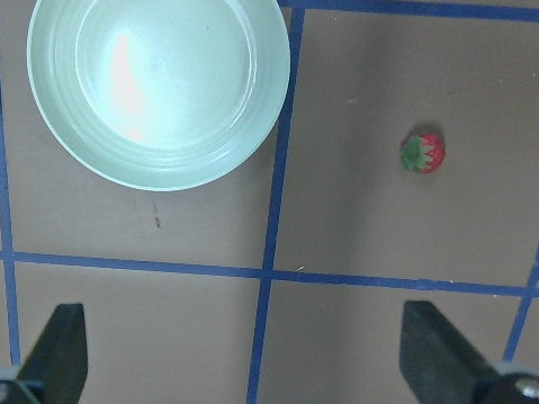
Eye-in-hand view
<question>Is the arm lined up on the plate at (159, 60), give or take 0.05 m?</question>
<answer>No</answer>
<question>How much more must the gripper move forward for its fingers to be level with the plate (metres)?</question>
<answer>0.27</answer>
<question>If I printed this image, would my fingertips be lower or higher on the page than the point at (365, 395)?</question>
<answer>Higher</answer>
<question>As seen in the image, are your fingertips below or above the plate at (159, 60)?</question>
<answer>Below</answer>
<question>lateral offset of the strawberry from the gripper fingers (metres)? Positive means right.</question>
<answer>0.15</answer>
